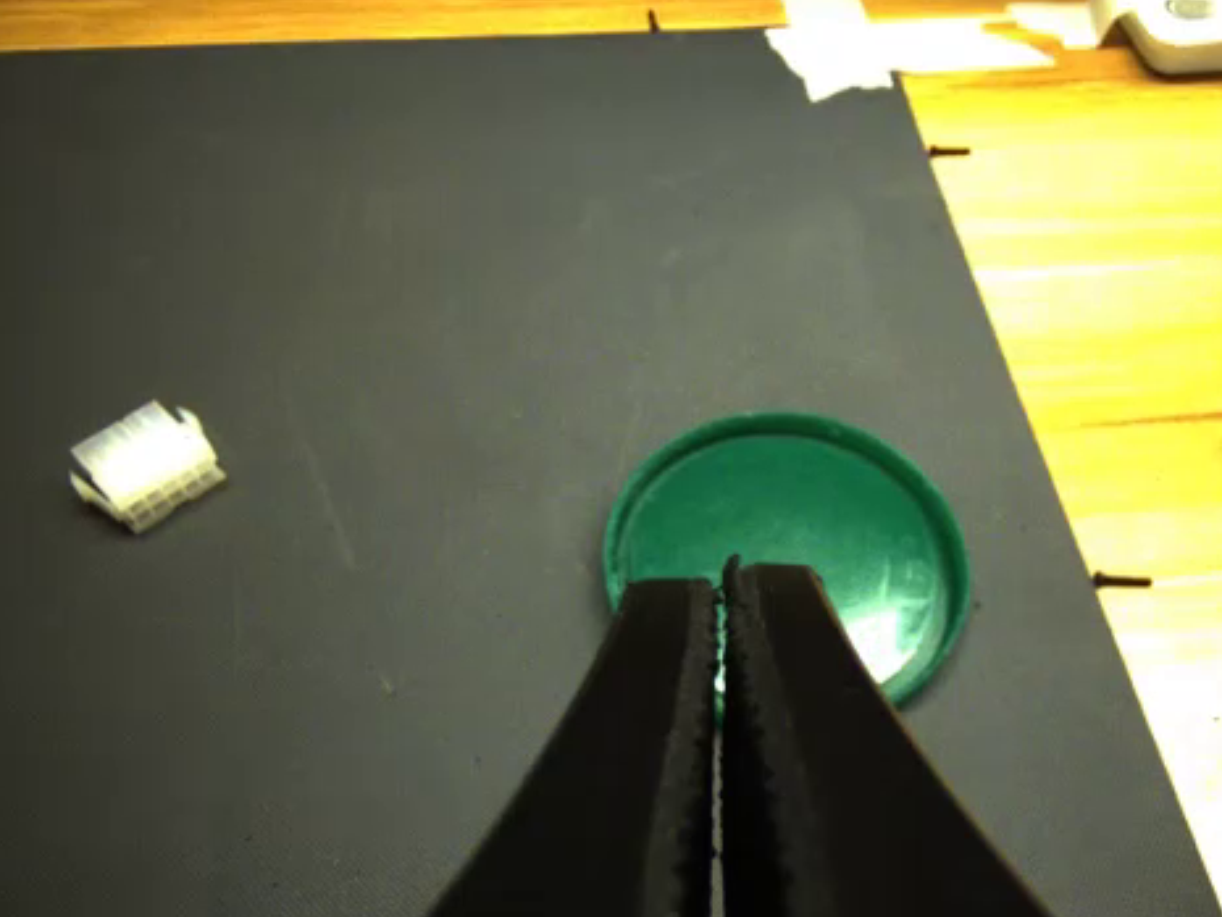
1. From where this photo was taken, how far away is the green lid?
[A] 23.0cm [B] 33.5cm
B
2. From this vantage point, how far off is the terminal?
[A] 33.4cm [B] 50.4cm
A
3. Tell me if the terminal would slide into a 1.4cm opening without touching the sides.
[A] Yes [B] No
B
